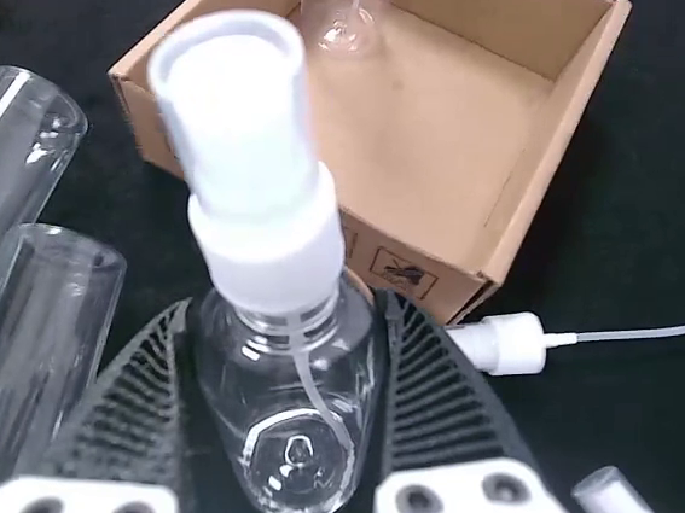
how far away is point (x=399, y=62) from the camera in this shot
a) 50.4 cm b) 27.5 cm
b
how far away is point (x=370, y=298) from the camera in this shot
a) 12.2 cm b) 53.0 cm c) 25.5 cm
a
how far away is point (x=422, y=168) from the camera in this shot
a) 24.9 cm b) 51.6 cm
a
